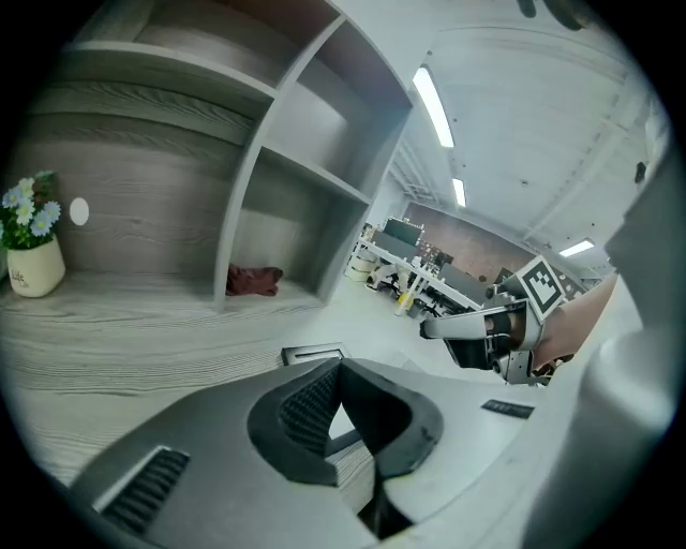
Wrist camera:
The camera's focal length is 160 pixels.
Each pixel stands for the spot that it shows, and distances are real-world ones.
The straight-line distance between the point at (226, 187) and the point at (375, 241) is 257.9 centimetres.
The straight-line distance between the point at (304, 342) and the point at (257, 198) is 30.6 centimetres.
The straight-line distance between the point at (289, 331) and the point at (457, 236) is 535.3 centimetres.
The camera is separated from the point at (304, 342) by 27.0 centimetres.
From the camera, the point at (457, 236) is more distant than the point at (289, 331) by 388.7 centimetres.
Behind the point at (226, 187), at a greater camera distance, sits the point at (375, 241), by 243.2 centimetres.
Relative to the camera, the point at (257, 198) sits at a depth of 30.3 centimetres.
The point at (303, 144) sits 29.5 centimetres from the camera.
